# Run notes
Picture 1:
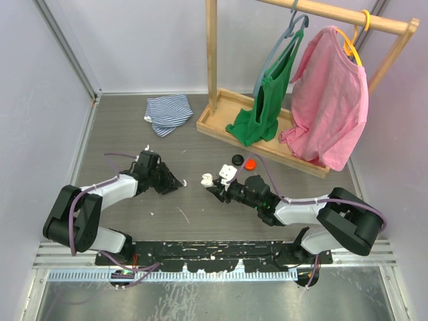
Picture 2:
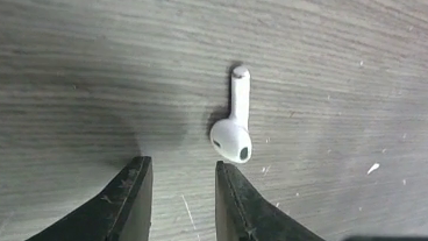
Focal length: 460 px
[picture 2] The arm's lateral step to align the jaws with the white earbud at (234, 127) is 19 millimeters to the right.
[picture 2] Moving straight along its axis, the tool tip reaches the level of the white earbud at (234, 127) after 17 millimeters.
